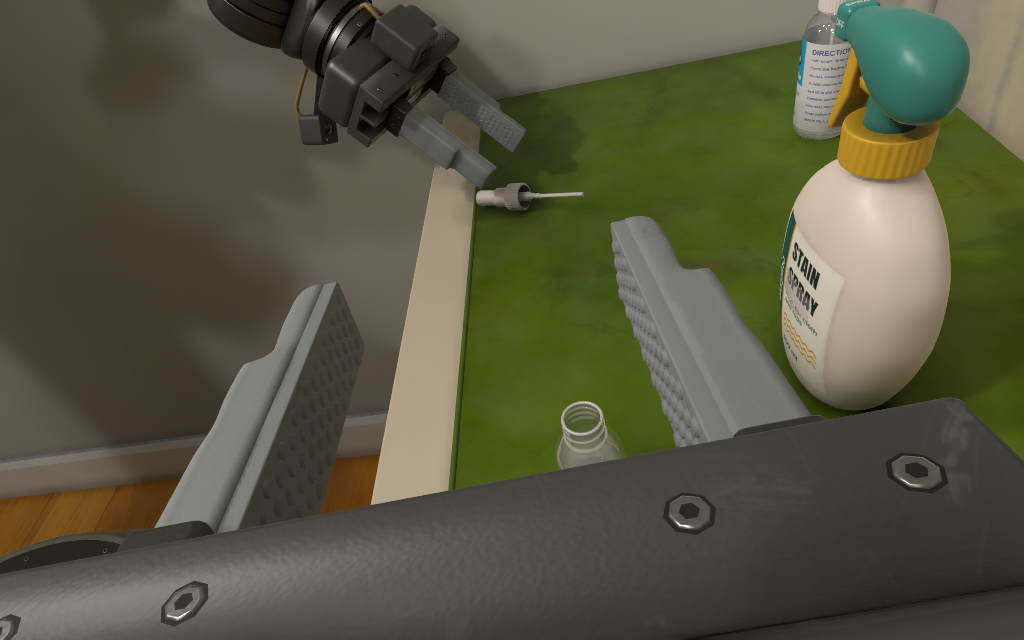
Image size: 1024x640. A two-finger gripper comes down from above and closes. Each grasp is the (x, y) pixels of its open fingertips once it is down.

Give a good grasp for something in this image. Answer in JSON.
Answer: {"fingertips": [[473, 197], [560, 217]]}

